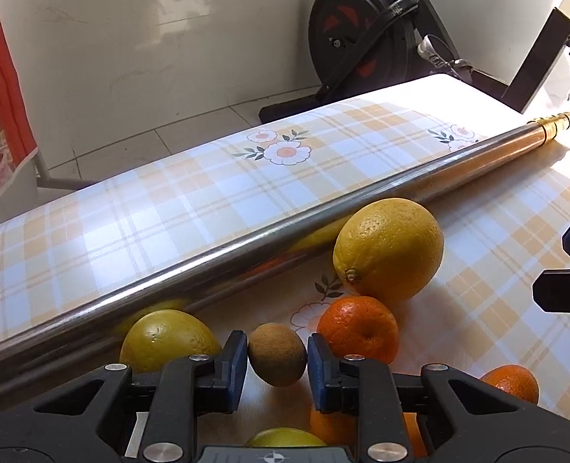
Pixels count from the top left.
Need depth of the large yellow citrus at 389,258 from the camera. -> 17.8 centimeters.
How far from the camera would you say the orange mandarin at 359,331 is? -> 16.3 centimeters.
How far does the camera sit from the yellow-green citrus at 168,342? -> 14.4 centimeters.
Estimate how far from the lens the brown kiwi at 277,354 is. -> 13.7 centimeters.
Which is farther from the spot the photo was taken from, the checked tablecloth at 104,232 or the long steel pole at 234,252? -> The checked tablecloth.
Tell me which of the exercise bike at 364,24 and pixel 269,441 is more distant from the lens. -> The exercise bike at 364,24.
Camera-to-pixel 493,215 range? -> 26.6 centimeters.
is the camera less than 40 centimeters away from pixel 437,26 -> No.
